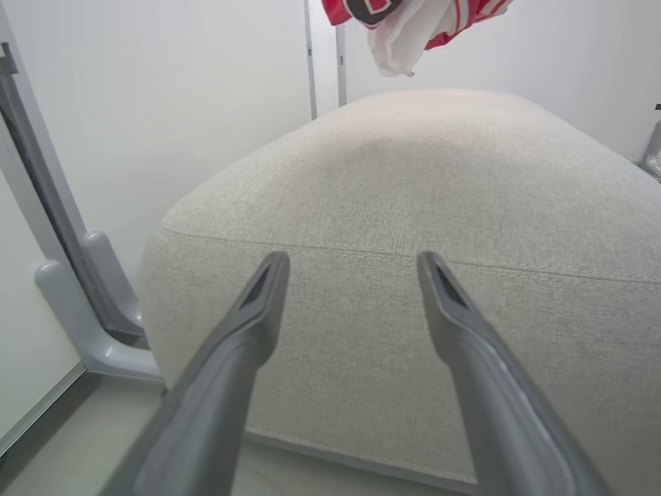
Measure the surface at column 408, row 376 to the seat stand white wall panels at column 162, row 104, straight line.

~650mm

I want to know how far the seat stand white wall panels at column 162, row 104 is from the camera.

~643mm

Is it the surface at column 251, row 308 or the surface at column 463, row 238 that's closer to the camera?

the surface at column 251, row 308

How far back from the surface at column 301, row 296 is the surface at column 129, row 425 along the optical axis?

~254mm

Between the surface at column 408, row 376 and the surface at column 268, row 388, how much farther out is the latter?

~60mm

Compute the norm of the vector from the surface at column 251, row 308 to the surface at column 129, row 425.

~574mm

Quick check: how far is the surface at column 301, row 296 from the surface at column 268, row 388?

~109mm

